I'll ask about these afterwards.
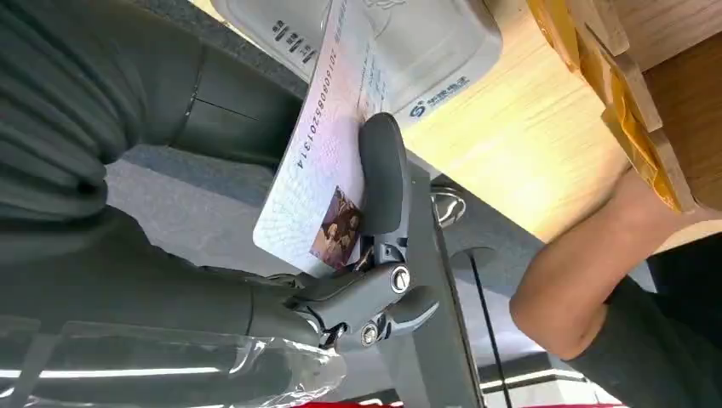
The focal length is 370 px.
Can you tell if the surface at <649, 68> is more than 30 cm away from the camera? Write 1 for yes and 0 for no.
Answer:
0
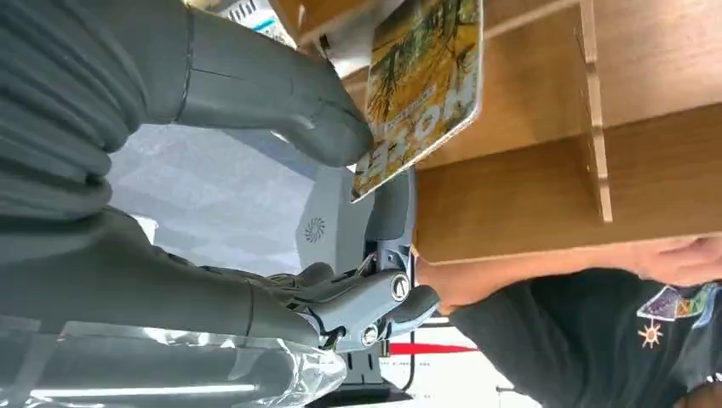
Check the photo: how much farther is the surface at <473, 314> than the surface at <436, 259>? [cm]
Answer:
37.6
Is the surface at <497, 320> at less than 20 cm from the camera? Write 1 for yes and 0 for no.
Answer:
0
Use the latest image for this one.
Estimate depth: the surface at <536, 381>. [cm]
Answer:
52.5
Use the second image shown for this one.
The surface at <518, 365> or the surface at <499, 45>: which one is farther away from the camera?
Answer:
surface at <518, 365>
